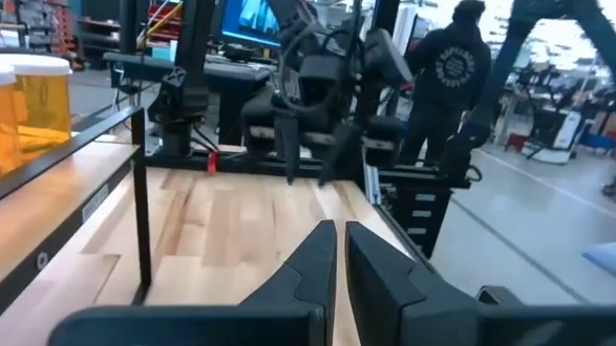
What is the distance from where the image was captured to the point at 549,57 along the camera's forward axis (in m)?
3.98

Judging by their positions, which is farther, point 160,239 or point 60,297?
point 160,239

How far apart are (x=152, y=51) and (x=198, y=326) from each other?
1.20m

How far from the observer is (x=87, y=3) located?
4115 millimetres

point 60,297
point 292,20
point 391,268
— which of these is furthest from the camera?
point 292,20

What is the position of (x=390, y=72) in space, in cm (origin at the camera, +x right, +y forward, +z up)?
(9.9, 40.6, 12.0)

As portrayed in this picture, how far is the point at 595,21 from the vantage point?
1.740 ft

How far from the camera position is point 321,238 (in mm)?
89

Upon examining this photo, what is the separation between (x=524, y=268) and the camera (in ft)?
6.29

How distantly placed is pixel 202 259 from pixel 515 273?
6.556ft

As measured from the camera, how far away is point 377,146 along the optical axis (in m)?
0.40

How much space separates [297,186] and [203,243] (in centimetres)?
25.2

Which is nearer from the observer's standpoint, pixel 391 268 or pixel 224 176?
pixel 391 268

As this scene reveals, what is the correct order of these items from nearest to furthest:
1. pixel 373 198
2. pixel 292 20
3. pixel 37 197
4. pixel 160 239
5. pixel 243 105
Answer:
pixel 37 197
pixel 160 239
pixel 292 20
pixel 373 198
pixel 243 105

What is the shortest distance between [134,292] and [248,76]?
84.5 cm

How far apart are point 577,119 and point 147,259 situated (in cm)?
477.1

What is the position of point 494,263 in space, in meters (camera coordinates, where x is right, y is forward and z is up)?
(1.071, 1.921, -0.521)

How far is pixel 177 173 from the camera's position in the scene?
61.5cm

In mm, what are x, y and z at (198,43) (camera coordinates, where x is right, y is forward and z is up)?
(-185, 578, 220)

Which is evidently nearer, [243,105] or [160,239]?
[160,239]

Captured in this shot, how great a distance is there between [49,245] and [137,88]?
1.05 m

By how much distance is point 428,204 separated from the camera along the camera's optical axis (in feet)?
2.44

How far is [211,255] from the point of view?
1.308 ft
